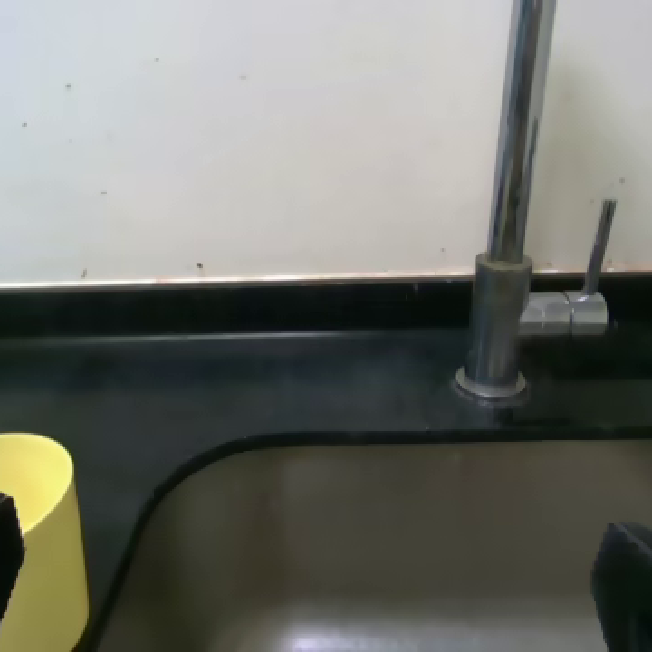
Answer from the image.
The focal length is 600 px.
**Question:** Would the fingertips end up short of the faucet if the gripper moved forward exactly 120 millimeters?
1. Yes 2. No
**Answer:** 1.

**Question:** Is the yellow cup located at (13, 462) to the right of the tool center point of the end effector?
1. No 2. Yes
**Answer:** 1.

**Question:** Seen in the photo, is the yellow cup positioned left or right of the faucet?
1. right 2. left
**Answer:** 2.

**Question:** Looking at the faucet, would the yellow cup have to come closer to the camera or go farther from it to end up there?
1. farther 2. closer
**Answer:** 1.

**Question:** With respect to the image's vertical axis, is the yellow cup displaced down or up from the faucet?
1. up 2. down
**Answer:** 2.

